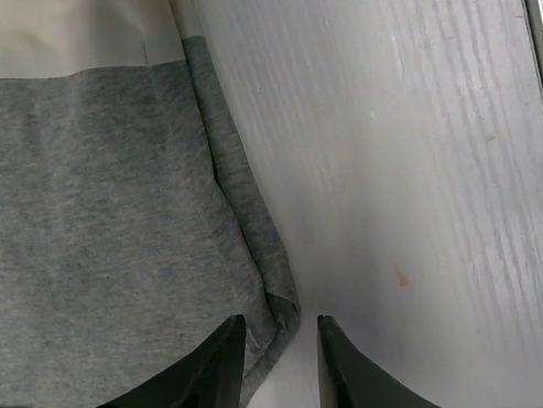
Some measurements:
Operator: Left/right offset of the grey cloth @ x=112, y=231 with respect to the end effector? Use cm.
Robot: 6.8 to the left
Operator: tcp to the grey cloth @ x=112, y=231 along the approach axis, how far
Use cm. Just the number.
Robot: 3.8
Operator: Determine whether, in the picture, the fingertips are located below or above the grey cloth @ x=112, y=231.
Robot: below
